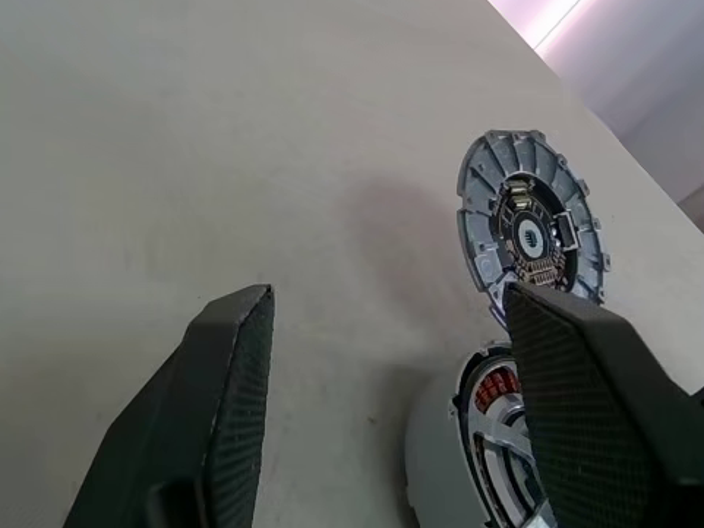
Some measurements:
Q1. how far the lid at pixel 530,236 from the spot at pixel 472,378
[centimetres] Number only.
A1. 8.3

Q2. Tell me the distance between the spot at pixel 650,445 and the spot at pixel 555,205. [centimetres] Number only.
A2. 21.1

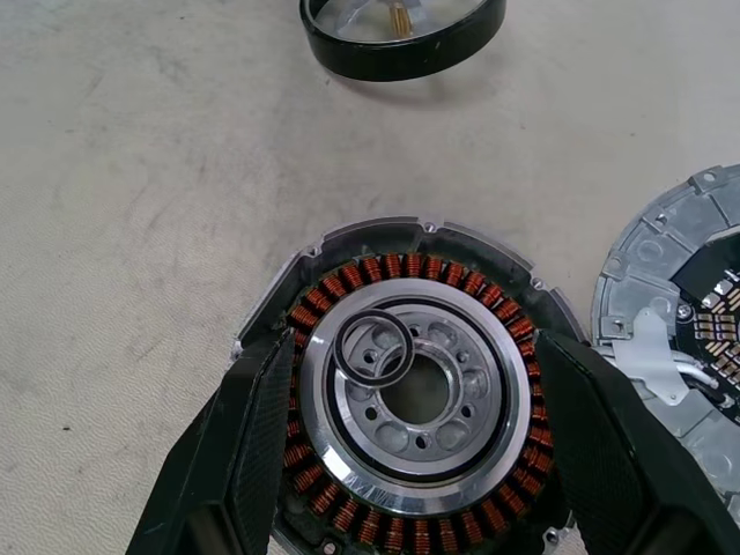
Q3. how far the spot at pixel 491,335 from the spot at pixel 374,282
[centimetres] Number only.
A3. 3.5

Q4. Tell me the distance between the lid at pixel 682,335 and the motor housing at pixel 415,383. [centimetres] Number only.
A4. 7.0

